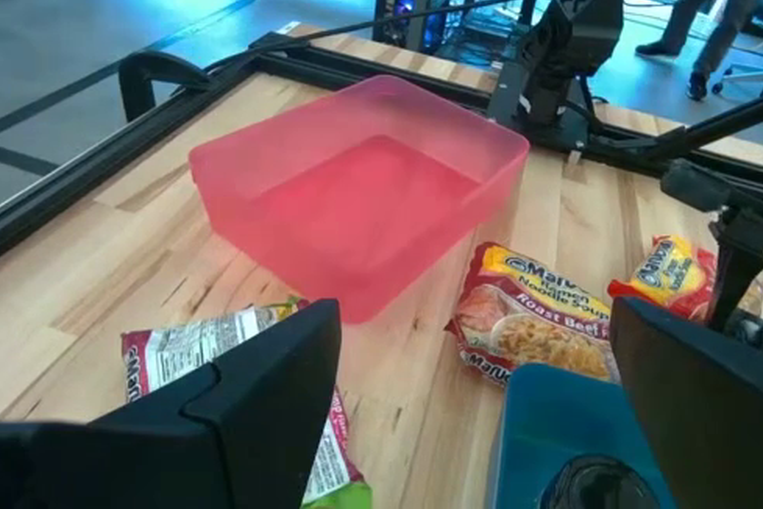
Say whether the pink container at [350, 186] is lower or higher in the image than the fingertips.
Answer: Higher.
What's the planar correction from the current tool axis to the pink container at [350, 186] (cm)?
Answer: 9.8cm left, then 7.2cm down.
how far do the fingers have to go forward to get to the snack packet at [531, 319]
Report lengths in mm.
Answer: Approximately 203mm.
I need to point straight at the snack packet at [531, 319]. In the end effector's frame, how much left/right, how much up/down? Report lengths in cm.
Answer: 5.1cm right, then 11.5cm down.
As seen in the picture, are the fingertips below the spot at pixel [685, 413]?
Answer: No.
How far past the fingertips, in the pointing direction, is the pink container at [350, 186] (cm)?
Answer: Approximately 38.6cm.
